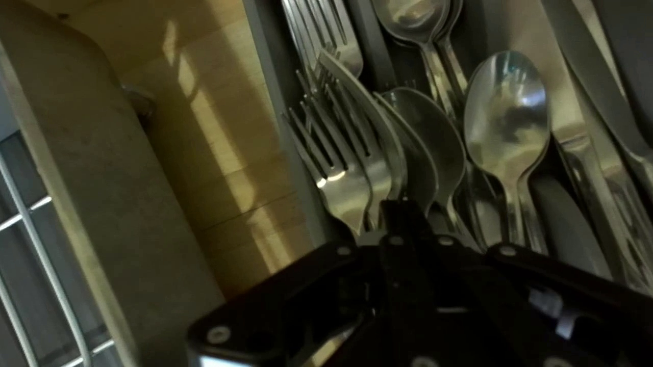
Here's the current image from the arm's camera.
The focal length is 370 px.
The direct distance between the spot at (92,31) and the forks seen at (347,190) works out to 0.221 meters.
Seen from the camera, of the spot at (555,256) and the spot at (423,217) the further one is the spot at (555,256).
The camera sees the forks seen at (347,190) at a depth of 0.187 meters.
